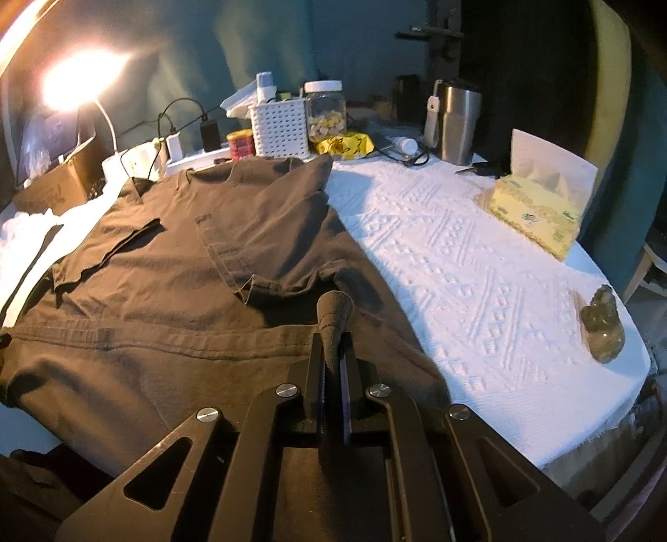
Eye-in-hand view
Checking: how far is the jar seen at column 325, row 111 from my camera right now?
Approximately 37.8 cm
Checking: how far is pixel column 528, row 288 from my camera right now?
Approximately 19.8 cm
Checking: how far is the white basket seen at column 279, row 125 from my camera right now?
Approximately 38.6 cm
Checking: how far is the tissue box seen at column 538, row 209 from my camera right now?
Approximately 22.0 cm
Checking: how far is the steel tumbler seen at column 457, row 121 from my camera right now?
Approximately 35.7 cm
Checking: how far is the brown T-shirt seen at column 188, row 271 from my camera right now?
Approximately 22.2 cm
